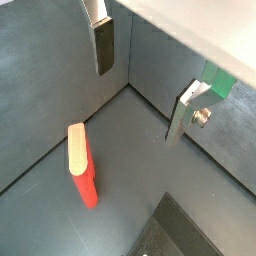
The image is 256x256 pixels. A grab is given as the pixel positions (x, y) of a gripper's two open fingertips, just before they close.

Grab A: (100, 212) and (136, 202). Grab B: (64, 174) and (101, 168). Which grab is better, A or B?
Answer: B

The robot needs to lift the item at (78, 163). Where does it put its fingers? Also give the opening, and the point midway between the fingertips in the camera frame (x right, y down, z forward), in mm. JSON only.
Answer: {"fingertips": [[66, 165], [97, 157]], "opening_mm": 47, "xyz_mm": [-64, 37, 235]}

